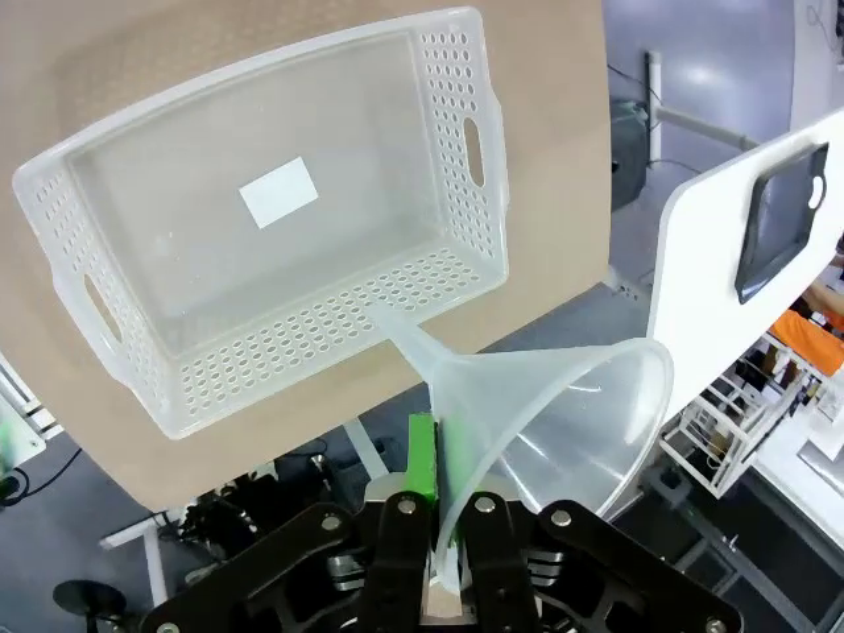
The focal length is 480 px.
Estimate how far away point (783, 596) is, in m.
2.86
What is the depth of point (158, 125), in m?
0.26
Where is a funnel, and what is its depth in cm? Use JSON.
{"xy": [563, 422], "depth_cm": 16.0}
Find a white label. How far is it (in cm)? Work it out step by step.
Location: (282, 190)
Opposite edges: (248, 209), (309, 176)
Apparent size = sqrt((309 - 248)**2 + (209 - 176)**2) = 69 px
Physical size ~ 5.0 cm
Distance from the camera = focal length * physical size / apparent size = 480 * 5.0 / 69 = 34.8 cm
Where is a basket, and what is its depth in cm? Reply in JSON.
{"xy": [220, 227], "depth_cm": 32.2}
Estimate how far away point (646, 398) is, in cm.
14.7
